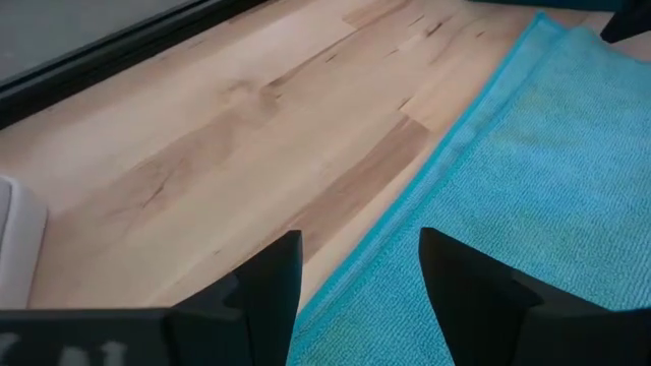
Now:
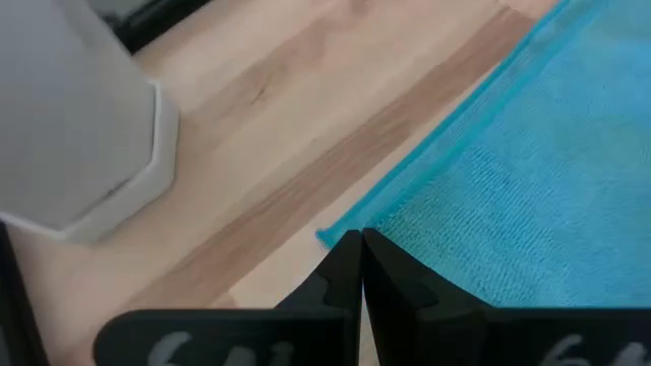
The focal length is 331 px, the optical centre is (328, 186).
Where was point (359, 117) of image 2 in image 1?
[268, 224]
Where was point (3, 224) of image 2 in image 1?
out of view
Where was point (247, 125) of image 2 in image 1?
[137, 231]
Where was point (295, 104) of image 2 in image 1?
[197, 206]
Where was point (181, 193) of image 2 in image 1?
hidden
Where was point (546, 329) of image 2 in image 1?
on the gripper
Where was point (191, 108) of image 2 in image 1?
[66, 207]
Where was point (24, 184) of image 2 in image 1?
out of view
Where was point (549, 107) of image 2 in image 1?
[448, 217]
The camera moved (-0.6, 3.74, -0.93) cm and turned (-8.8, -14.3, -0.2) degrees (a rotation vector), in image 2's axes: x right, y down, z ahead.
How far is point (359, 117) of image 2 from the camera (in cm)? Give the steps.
Match in image 1: (268, 224)
Lens distortion: small
With the camera's turn undone = (268, 224) rotated by (8.8, 14.3, 0.2) degrees = (352, 172)
Disparity in y = 172 - 117 = 55 px
Pixels from centre = 172 - 186 = -14 px
Depth = (focal length * move down - pixels from centre * move ahead) / disparity = (331 * 3.74 - (-14) * (-0.93)) / 55 = (1237.94 - 13.02) / 55 = 1224.92 / 55 = 22.3 cm
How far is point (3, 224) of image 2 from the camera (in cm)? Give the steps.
Match in image 1: out of view, so can't triangulate
Depth ~ 23.1 cm
